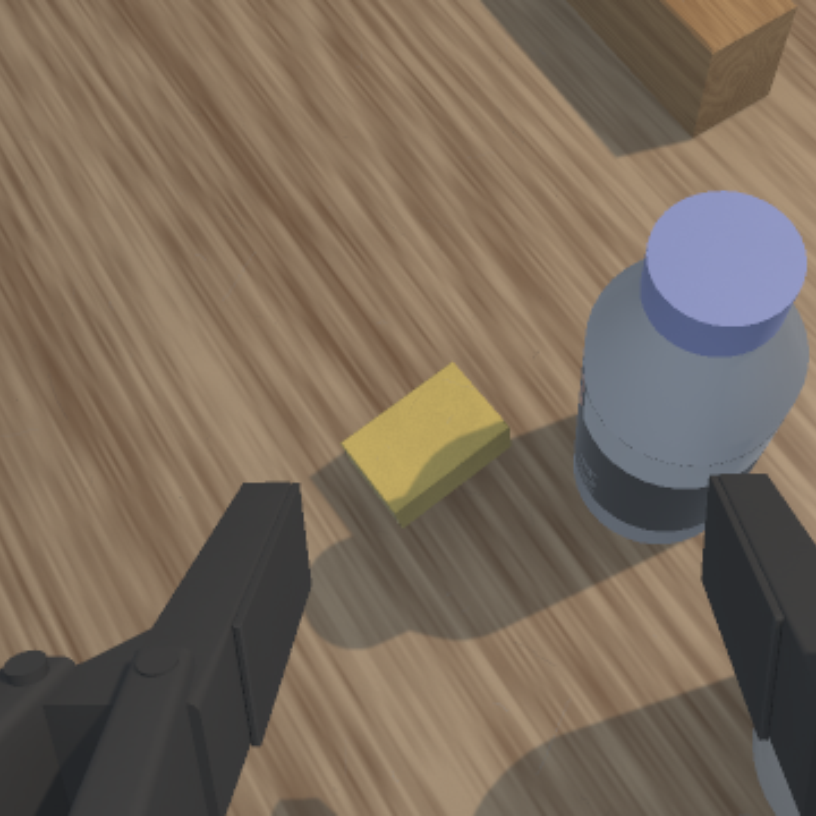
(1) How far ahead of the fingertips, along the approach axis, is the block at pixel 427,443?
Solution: about 11.6 cm
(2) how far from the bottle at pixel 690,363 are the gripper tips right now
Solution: about 5.8 cm
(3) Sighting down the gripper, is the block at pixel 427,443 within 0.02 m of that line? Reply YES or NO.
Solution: NO
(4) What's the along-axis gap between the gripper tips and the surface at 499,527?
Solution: about 11.3 cm
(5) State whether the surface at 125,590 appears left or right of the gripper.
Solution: left
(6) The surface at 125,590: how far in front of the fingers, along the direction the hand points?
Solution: about 10.3 cm
